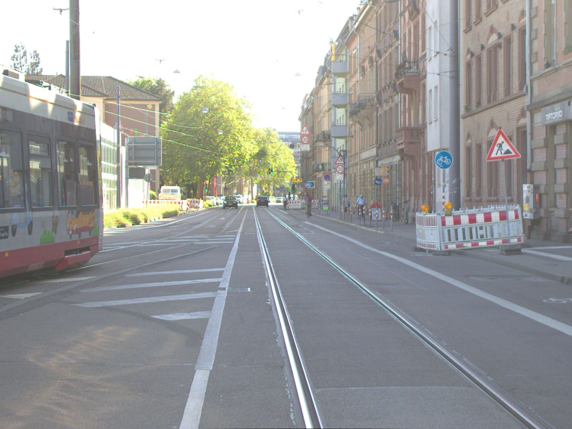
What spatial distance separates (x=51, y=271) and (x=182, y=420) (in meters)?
13.9

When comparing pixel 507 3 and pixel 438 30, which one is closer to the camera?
pixel 507 3

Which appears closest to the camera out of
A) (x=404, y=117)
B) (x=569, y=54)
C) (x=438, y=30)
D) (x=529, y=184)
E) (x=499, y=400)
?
(x=499, y=400)

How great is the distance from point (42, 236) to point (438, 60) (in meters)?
37.3

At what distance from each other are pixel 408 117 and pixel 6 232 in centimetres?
5599

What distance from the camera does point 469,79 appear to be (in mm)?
49413

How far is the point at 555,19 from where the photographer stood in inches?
1388

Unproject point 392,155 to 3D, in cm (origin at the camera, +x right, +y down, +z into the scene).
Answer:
(688, -379, 7932)

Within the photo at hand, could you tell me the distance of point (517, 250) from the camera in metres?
28.4

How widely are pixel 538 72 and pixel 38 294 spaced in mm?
22701

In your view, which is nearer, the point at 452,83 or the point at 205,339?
the point at 205,339

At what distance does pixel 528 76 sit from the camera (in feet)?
127

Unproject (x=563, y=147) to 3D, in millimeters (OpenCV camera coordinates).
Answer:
(8015, -1922, 35306)

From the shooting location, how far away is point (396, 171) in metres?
75.3

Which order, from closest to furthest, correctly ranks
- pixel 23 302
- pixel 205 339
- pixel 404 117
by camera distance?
pixel 205 339
pixel 23 302
pixel 404 117

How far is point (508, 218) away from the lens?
31711 millimetres

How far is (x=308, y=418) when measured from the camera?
840 centimetres

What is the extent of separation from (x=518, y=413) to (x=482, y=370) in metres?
2.19

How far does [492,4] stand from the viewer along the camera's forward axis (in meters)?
46.1

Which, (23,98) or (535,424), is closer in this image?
(535,424)

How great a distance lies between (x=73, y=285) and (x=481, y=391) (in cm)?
1067

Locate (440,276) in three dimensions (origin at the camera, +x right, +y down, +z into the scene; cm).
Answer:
(285, 115, 2263)

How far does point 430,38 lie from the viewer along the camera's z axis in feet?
207
